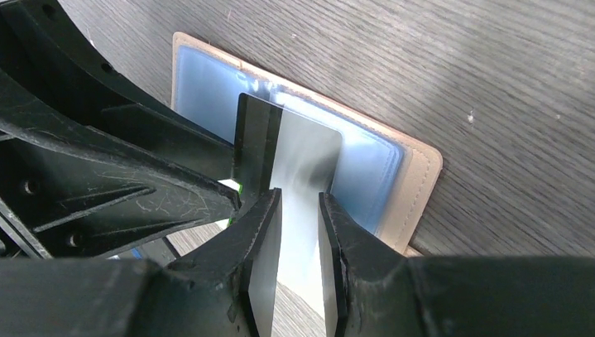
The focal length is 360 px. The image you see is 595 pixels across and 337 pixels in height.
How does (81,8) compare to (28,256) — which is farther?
(81,8)

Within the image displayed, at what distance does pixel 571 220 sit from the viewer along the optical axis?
9.8 cm

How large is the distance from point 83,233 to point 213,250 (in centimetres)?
10.8

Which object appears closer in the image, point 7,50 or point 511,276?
point 511,276

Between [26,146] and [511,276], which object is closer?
[511,276]

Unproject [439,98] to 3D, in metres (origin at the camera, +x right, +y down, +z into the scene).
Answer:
(0.046, -0.023, 0.114)

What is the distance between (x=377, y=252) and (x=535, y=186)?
55 millimetres

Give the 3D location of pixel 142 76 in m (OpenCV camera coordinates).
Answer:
(-0.108, -0.064, 0.248)

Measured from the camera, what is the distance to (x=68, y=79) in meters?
0.159

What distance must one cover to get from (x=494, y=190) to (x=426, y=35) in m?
0.053

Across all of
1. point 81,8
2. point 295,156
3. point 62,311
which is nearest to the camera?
point 62,311

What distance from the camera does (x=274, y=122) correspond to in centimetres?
15.9

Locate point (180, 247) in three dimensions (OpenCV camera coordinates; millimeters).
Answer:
(-91, 62, 283)

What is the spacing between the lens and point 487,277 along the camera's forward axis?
0.033m

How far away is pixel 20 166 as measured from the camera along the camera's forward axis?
139 millimetres

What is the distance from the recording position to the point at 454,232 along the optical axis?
0.402ft

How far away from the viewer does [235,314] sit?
6.5 centimetres

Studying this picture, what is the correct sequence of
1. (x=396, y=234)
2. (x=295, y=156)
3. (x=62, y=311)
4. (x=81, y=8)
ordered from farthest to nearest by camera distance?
(x=81, y=8) > (x=295, y=156) > (x=396, y=234) > (x=62, y=311)

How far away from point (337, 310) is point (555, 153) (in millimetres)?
73

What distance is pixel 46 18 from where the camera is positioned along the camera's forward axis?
6.07 inches

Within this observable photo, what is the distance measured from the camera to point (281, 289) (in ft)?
0.669

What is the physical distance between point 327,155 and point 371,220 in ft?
0.102

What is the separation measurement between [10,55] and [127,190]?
2.92 inches
